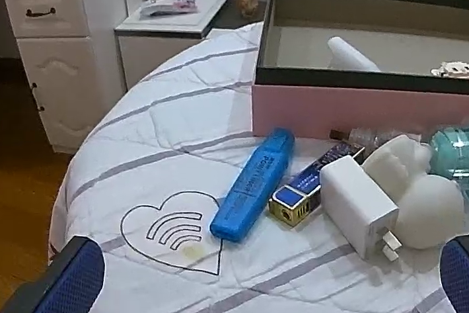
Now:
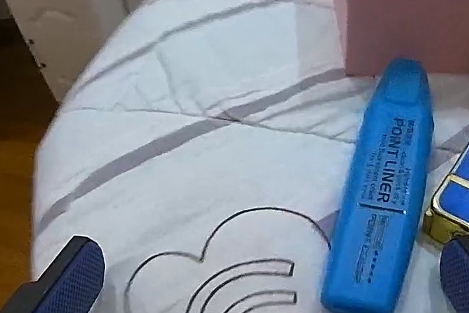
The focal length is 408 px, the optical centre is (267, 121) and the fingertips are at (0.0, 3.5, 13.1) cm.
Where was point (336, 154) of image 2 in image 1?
[234, 172]
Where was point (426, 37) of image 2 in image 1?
[299, 117]
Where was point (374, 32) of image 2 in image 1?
[268, 114]
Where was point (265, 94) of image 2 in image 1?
[205, 141]
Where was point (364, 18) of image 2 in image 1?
[262, 106]
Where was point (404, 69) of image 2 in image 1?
[279, 133]
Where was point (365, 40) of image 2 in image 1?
[262, 117]
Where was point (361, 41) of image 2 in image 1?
[260, 118]
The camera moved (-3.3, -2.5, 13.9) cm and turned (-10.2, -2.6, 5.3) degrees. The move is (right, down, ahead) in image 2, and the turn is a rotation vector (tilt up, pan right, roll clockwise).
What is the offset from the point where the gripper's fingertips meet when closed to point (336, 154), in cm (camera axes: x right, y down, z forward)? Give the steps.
Same point in image 1: (234, 172)
Lens distortion: small
With the camera's turn undone = (234, 172) rotated by (10.2, 2.6, -5.3) degrees = (254, 101)
Shift in x = 254 − 336 = -82 px
Pixels from centre = 254 − 267 = -13 px
Depth = (focal length × move right − pixels from centre × move ahead) / shift = (408 × (-3.3) − (-13) × 13.9) / (-82) = (-1346.4 − (-180.7)) / (-82) = -1165.7 / (-82) = 14.2 cm
Right of the camera = (x − centre x) × depth / focal length = (336 − 267) × 14.2 / 408 = 2.4 cm
Down from the camera = (y − centre y) × depth / focal length = (154 − 121) × 14.2 / 408 = 1.1 cm
From the fingertips = (right, down, depth) − fingertips = (2.4, 1.1, 14.2) − (0.0, 3.5, 13.1) = (2.4, -2.4, 1.1) cm
Would the fingertips close on that exact spot? no
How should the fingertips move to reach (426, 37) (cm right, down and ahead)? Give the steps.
Same point in image 1: (299, 117)
Lens distortion: too large to triangulate
Depth by eye ≈ 15.7 cm
Right of the camera ≈ 6.5 cm
Down from the camera ≈ -3.5 cm
From the fingertips = (right, down, depth) − fingertips = (6.5, -3.5, 15.7) − (0.0, 3.5, 13.1) = (6.5, -7.0, 2.6) cm
Would the fingertips close on that exact spot? no
